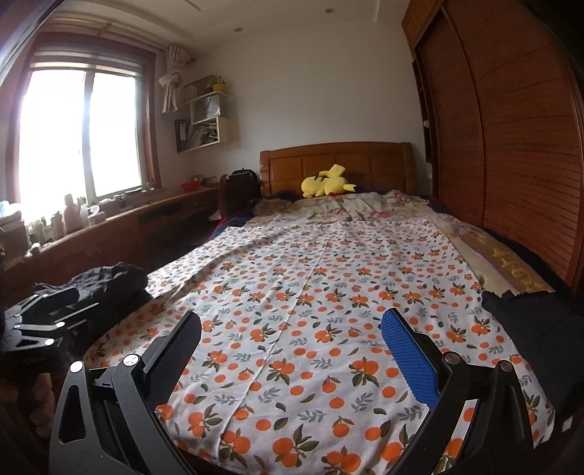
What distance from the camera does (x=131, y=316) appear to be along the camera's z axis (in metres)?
0.49

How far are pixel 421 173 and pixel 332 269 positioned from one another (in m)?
1.80

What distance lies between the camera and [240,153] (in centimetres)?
221.8

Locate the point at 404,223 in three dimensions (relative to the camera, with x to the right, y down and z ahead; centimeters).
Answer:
(58.6, -13.2, 107.6)

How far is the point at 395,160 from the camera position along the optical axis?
182.4 centimetres

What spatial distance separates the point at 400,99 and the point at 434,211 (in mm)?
1270

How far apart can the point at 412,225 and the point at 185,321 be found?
1.16 meters

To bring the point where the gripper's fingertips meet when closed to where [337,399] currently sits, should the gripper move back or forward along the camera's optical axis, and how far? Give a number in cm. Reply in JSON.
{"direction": "forward", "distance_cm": 13.8}

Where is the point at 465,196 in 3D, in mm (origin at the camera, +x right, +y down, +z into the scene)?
(1051, -315, 1041)

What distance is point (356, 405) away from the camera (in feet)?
0.82

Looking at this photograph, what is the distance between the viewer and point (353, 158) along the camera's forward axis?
6.262ft

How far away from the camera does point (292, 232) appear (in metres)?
1.16

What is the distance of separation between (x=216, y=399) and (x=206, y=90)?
105.02 inches

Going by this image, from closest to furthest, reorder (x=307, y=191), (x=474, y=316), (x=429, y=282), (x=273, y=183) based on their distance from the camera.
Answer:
(x=474, y=316) < (x=429, y=282) < (x=307, y=191) < (x=273, y=183)

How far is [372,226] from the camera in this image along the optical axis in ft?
3.59

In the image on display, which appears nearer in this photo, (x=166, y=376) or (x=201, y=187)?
(x=166, y=376)

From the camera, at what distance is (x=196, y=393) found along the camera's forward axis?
290mm

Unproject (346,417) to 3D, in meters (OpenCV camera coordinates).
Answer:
(0.073, 0.229, 0.234)

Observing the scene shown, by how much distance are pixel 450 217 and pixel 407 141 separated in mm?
1301

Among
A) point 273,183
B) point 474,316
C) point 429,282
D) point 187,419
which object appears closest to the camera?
point 187,419

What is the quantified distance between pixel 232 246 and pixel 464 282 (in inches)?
38.67

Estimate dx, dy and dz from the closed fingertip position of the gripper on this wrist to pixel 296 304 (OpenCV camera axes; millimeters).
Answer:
(8, 103, 419)

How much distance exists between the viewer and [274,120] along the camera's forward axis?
6.643 ft

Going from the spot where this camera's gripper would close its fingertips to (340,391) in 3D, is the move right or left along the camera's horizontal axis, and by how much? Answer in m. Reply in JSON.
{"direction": "right", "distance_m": 0.069}

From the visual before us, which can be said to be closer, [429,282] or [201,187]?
[429,282]

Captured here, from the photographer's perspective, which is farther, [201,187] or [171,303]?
[201,187]

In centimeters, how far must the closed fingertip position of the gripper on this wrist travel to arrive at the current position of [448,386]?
9.4
